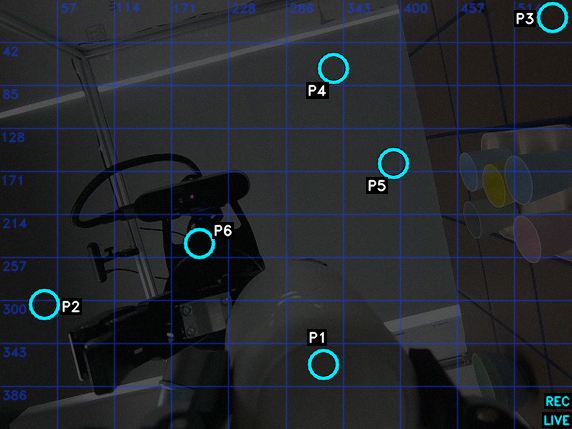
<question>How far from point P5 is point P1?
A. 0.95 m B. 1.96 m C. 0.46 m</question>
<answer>B</answer>
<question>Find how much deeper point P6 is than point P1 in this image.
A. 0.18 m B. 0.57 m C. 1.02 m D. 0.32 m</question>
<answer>A</answer>
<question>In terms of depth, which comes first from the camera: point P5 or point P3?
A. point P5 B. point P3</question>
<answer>B</answer>
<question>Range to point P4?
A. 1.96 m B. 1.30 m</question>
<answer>A</answer>
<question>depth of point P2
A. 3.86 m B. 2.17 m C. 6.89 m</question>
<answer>B</answer>
